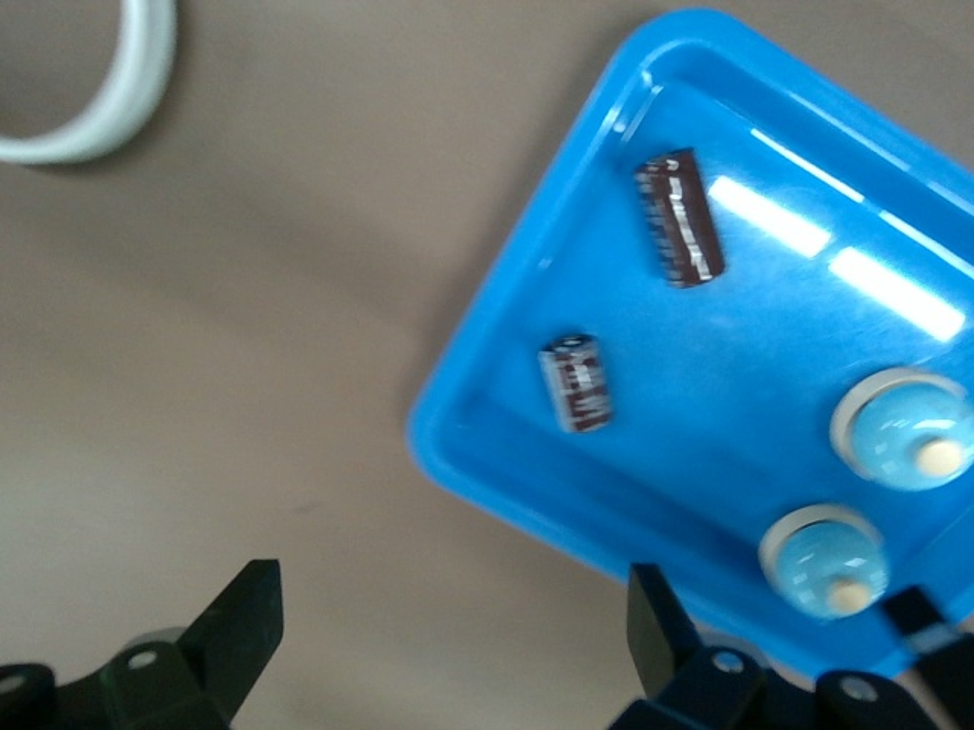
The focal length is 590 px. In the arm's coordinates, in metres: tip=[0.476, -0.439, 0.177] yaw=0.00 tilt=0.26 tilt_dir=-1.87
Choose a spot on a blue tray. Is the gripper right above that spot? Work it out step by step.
Blue tray: at (502, 380)
Spot straight below the gripper: (497, 374)
Error right in the image ≈ 0.003 m
Error up in the image ≈ -0.004 m
Image right, in the arm's axes = (cos(yaw), sin(yaw)) = (cos(0.00), sin(0.00)) = (1.000, 0.000)
Image up, in the arm's axes = (-sin(yaw), cos(yaw)) = (0.000, 1.000)
Move = error right × image right + error up × image up = 0.003 × (1.000, 0.000) + (-0.004) × (0.000, 1.000) = (0.003, -0.004) m
New position = tip + move = (0.476, -0.439) + (0.003, -0.004) = (0.479, -0.443) m
Distance to move = √(0.003² + (-0.004)²) = 0.005 m
Lined up (within 0.02 m)? 0.005 < 0.02, so yes
